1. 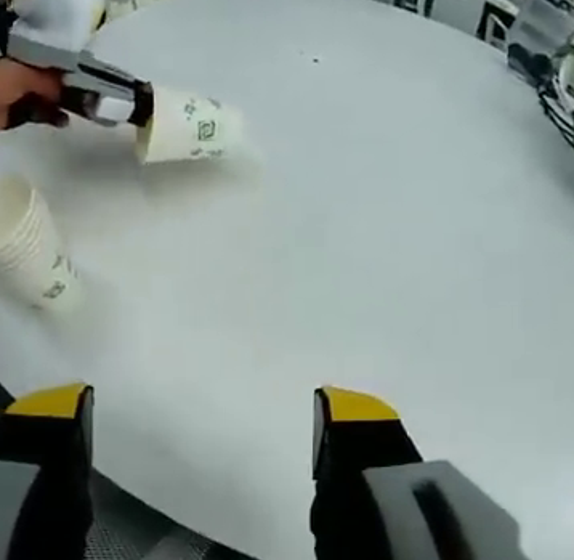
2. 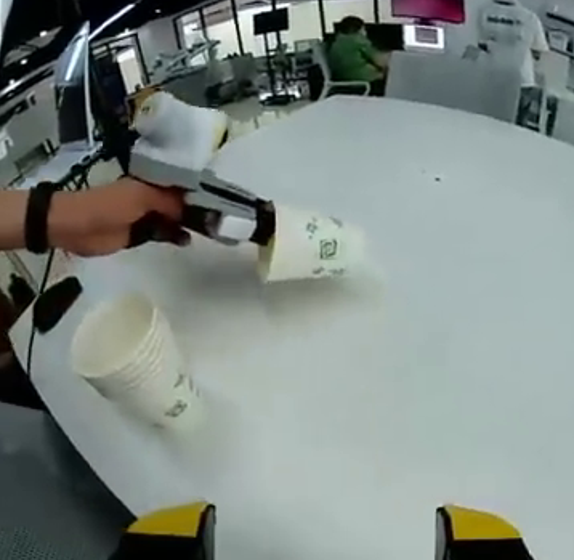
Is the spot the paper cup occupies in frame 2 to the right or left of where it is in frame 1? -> right
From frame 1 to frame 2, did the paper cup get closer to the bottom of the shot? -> yes
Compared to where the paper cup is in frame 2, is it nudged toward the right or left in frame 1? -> left
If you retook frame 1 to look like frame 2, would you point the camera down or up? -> up
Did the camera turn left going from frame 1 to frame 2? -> yes
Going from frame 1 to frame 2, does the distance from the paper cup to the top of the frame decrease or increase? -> increase
